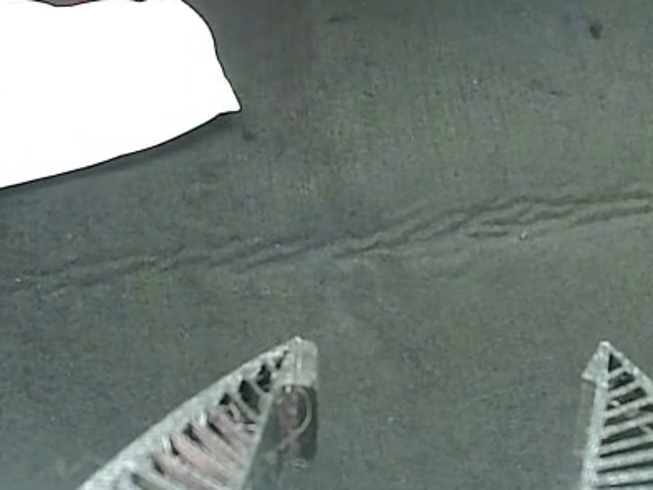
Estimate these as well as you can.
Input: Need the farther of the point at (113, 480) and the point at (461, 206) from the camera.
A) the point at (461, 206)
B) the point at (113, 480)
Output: A
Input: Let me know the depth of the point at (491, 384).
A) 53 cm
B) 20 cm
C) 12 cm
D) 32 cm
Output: D
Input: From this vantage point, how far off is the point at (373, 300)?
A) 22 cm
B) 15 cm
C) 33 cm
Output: C
